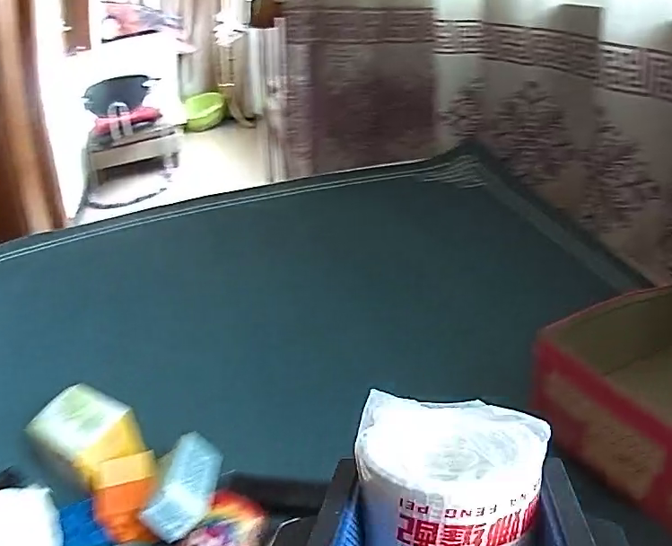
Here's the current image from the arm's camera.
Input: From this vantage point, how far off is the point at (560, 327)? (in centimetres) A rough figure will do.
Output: 31 cm
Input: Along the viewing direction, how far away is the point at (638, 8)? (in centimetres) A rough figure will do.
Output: 41 cm
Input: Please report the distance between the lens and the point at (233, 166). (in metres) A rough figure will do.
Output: 3.36 m
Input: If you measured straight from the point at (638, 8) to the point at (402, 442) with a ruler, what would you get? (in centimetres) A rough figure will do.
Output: 49 cm
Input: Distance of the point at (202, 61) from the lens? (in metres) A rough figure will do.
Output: 4.47 m
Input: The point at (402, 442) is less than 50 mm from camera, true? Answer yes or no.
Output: No
